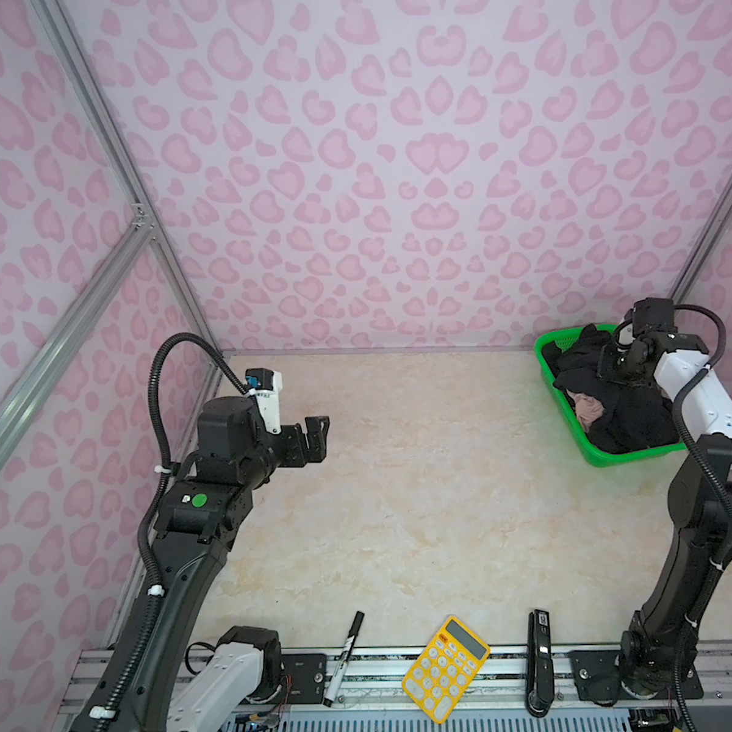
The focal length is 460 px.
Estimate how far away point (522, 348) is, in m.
1.263
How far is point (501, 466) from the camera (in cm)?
101.1
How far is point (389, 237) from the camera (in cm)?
101.9
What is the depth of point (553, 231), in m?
1.011
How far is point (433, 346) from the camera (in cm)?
126.2
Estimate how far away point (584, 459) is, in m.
1.014
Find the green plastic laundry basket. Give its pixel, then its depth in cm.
(563, 339), 114.3 cm
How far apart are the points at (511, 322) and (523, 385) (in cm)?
17.4
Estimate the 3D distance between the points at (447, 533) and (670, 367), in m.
0.507
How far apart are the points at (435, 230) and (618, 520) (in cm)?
72.3
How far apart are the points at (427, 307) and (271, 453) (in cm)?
66.6
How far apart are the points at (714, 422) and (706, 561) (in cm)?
17.5
